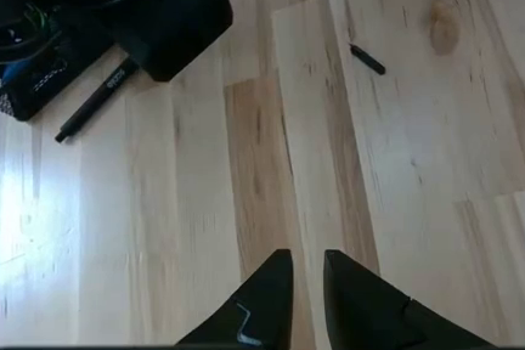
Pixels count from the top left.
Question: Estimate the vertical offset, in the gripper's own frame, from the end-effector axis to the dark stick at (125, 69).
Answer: Go 4.7 cm up.

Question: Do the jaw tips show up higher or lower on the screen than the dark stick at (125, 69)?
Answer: In the shot, the jaw tips appear lower than the dark stick at (125, 69).

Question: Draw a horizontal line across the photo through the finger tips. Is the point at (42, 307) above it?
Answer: No.

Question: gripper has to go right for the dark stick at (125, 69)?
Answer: No.

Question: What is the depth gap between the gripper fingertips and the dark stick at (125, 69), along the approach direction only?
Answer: About 24.9 cm along the axis.

